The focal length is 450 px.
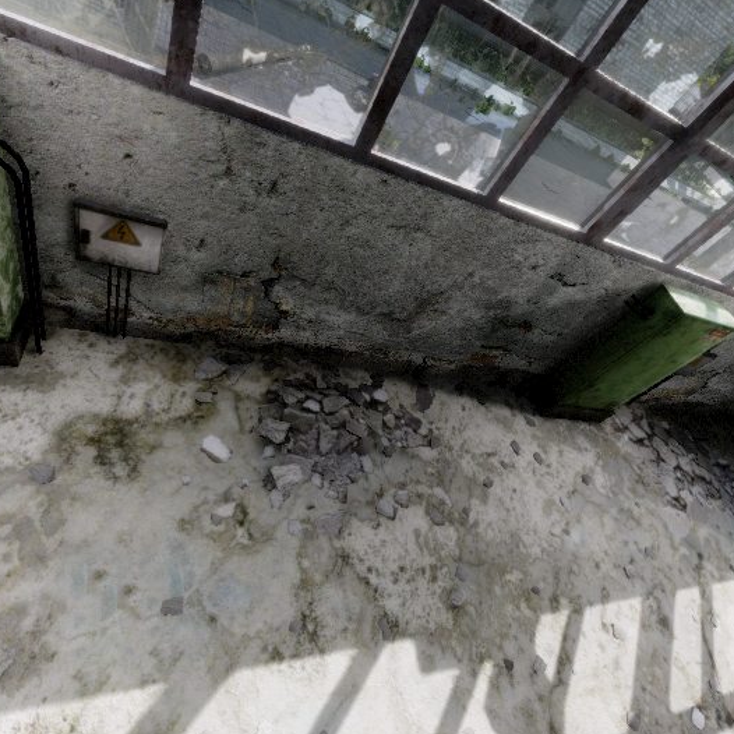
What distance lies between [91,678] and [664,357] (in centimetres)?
686

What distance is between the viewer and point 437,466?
5.43 m

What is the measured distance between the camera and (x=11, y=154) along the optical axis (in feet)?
9.44

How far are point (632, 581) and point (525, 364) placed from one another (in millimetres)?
3031

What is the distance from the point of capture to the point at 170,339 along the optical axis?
484cm

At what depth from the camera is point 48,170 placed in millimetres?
3172

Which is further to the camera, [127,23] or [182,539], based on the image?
[127,23]

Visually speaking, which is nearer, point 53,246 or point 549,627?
point 53,246

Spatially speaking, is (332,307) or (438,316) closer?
(332,307)

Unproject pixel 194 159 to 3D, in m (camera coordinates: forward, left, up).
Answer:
(3.24, 1.26, 1.53)

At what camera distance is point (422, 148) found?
1122 cm

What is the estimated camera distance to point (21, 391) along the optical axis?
13.1 ft

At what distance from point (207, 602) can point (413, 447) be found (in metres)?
2.67

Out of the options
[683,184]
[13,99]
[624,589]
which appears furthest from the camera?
[683,184]

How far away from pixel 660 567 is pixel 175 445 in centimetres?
634

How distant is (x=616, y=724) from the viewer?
4545 millimetres

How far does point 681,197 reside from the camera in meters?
21.9

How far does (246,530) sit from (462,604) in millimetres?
2273

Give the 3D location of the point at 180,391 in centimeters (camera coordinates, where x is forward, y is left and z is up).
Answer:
(460, 186, -23)

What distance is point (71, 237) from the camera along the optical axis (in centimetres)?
365

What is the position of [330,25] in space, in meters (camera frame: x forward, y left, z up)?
(13.88, 1.18, 11.09)

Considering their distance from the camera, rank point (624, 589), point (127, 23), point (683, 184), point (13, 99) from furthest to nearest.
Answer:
point (683, 184) > point (127, 23) > point (624, 589) > point (13, 99)

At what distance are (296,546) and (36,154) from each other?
3677 millimetres
